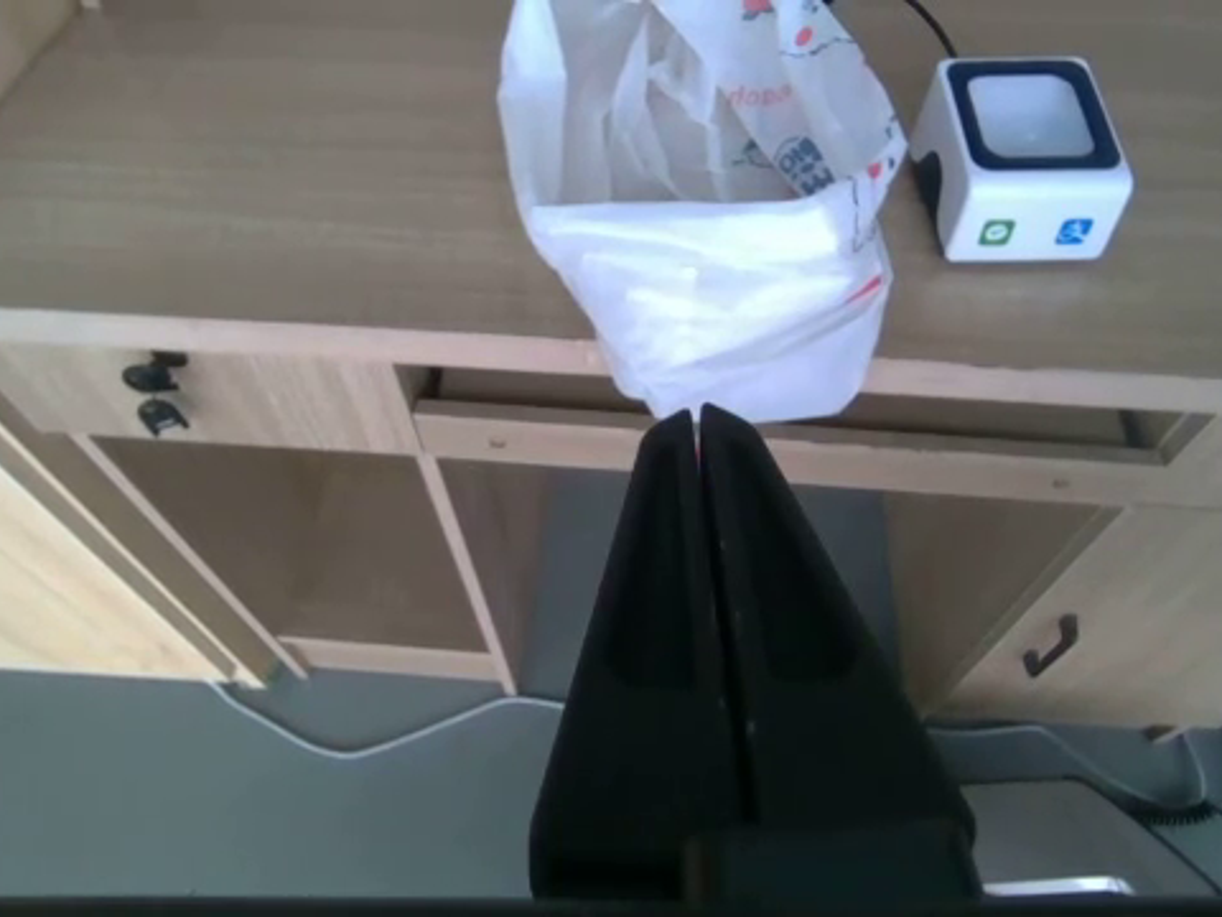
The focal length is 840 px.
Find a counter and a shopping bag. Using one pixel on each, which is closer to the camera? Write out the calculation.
Counter: pixel (182, 154), depth ≈ 52.6 cm
Shopping bag: pixel (706, 230), depth ≈ 35.7 cm
Compare the depths: 35.7 < 52.6
Closer to the camera: shopping bag
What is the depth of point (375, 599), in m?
0.964
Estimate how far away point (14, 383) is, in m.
0.525
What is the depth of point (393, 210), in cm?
49.4
